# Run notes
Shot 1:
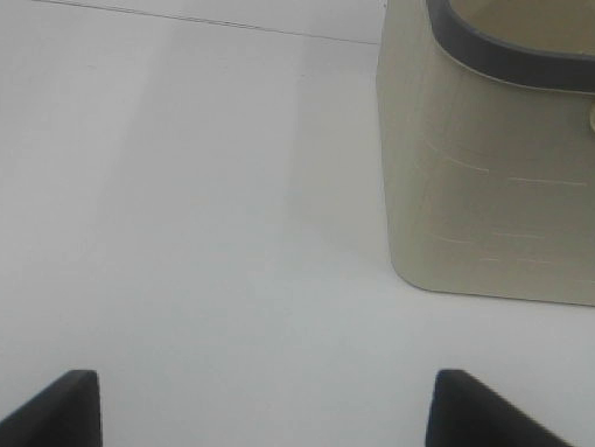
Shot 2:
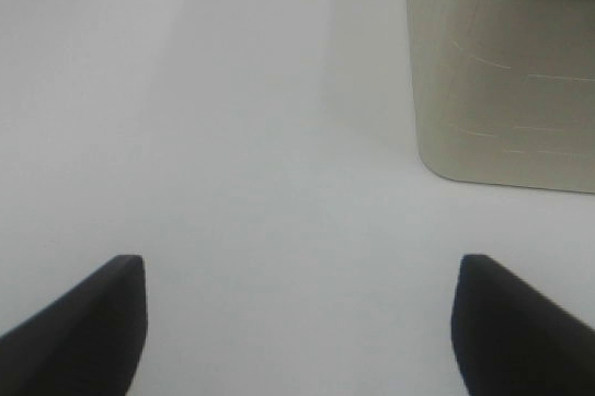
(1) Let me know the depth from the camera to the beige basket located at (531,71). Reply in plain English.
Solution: About 33.8 centimeters from the camera.
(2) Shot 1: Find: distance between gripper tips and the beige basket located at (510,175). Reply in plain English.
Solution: The gap is 27.2 centimeters.
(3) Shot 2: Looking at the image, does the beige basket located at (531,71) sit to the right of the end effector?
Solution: Yes
